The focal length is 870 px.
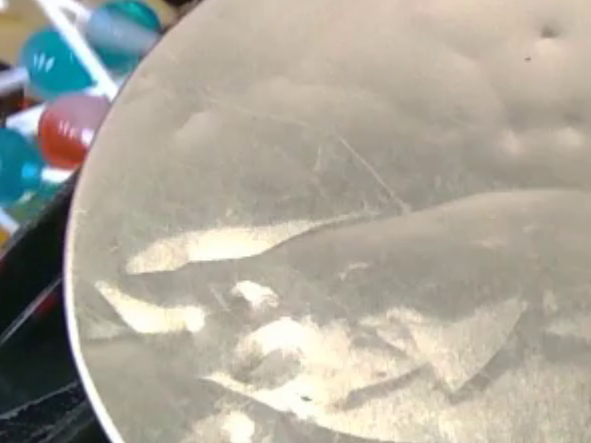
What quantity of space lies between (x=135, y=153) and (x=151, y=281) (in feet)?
0.053

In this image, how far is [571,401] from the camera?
0.273ft

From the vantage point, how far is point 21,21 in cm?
19.9

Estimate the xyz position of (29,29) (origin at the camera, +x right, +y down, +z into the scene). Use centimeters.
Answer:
(-5.4, -4.0, 19.8)

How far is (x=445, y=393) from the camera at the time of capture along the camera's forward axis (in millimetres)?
86

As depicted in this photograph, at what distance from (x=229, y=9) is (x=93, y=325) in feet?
0.139

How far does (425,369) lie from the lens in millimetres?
88

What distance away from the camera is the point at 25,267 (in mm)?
126

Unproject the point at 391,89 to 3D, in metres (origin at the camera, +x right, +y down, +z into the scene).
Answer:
(0.012, -0.016, 0.103)

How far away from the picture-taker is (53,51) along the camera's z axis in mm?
180

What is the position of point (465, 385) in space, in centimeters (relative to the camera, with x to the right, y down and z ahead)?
(1.7, 1.7, 8.6)

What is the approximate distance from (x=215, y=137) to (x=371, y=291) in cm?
2.7

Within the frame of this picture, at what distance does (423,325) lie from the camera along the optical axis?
0.090 meters

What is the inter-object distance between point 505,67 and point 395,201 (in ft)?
0.072

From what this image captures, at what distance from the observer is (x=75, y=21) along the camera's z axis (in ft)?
0.621

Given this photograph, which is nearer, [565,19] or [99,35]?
[565,19]

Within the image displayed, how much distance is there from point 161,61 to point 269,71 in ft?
0.044

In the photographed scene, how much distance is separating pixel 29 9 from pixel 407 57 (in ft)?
0.394

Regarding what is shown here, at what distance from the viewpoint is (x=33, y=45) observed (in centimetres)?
18.3

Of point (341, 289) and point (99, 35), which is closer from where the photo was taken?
point (341, 289)
